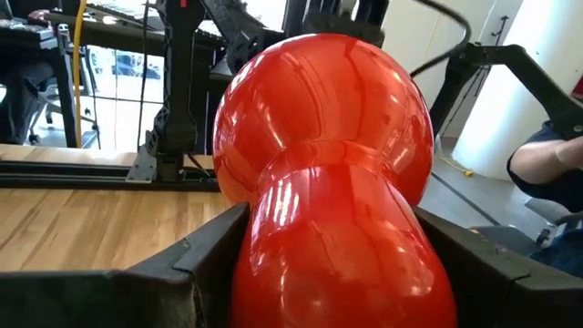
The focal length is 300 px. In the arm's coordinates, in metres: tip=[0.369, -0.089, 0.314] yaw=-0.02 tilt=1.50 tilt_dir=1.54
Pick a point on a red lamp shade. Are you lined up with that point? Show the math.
Red lamp shade: pixel (324, 140)
Going straight down, the gripper lands at: (321, 218)
Error right in the picture ≈ -0.006 m
Error up in the picture ≈ 0.002 m
Picture right, in the arm's axes = (cos(yaw), sin(yaw)) = (cos(-0.02), sin(-0.02)) = (1.000, -0.020)
Picture up, in the arm's axes = (-sin(yaw), cos(yaw)) = (0.020, 1.000)
Move = error right · picture right + error up · picture up = -0.006 · (1.000, -0.020) + 0.002 · (0.020, 1.000) = (-0.006, 0.002) m
Target = tip + move = (0.369, -0.089) + (-0.006, 0.002) = (0.363, -0.087) m
Length of the move = √((-0.006)² + 0.002²) = 0.006 m
Lined up (within 0.02 m)? 0.006 < 0.02, so yes
